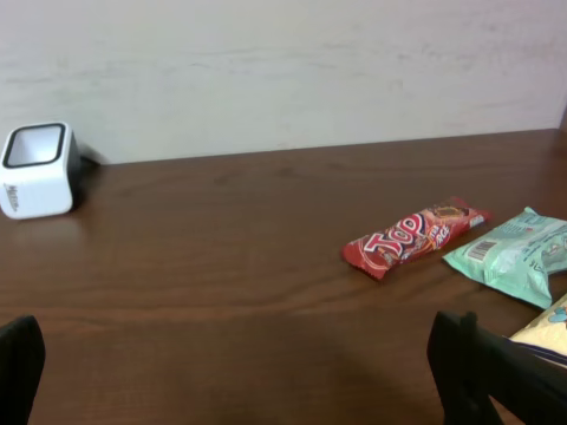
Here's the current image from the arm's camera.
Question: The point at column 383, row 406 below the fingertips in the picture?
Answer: yes

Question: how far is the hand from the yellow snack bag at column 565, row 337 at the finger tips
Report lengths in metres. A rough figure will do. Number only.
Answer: 0.28

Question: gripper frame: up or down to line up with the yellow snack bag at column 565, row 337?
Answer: down

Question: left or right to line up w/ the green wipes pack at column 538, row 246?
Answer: right

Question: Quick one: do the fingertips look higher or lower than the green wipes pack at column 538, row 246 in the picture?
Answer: lower

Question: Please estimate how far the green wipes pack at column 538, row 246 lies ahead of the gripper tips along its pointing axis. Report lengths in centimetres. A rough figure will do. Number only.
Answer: 21

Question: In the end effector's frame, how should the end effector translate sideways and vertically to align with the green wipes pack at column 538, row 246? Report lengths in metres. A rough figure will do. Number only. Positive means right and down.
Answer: 0.26, 0.09

